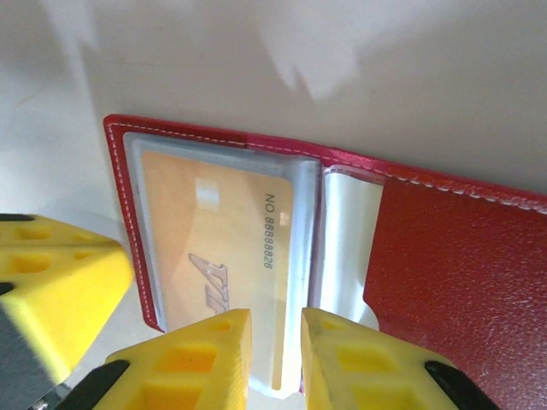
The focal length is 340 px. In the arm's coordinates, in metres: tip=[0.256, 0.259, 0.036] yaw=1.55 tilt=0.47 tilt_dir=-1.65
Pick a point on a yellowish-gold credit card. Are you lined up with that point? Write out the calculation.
Yellowish-gold credit card: pixel (218, 248)
Going straight down, the gripper lands at: (296, 295)
Gap right in the image ≈ -0.027 m
Gap up in the image ≈ 0.010 m
Image right, in the arm's axes = (cos(yaw), sin(yaw)) = (cos(1.55), sin(1.55)) = (0.021, 1.000)
Image up, in the arm's axes = (-sin(yaw), cos(yaw)) = (-1.000, 0.021)
Move = gap right · image right + gap up · image up = -0.027 · (0.021, 1.000) + 0.010 · (-1.000, 0.021) = (-0.011, -0.027) m
Target = tip + move = (0.256, 0.259) + (-0.011, -0.027) = (0.245, 0.232) m
Distance to move = √((-0.011)² + (-0.027)²) = 0.029 m
Lined up (within 0.02 m)? 0.029 ≥ 0.02, so no
